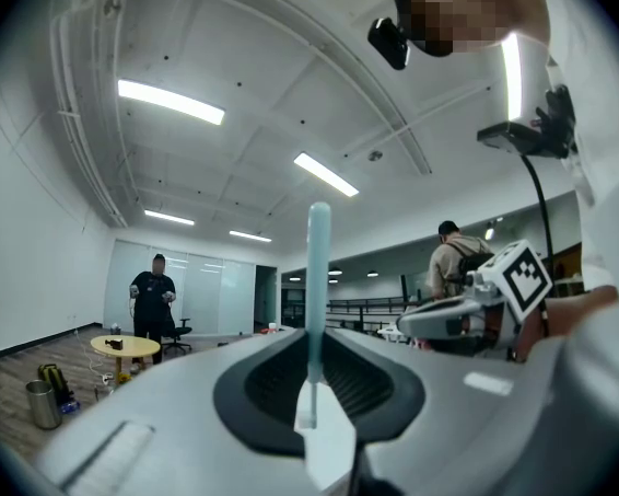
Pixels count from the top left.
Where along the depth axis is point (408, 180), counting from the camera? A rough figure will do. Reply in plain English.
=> Point (408, 180) is at a depth of 10 ft.
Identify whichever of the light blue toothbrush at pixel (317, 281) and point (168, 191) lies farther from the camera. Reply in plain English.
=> Out of the light blue toothbrush at pixel (317, 281) and point (168, 191), the one further from the camera is point (168, 191).
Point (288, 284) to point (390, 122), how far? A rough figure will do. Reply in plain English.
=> From point (288, 284) to point (390, 122) it is 19 ft.
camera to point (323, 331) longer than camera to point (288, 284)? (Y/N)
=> N.
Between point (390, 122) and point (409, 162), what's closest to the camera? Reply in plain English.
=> Looking at point (390, 122) and point (409, 162), the camera sits closer to point (390, 122).
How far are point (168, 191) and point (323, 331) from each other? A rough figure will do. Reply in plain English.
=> Point (168, 191) and point (323, 331) are 17 ft apart.
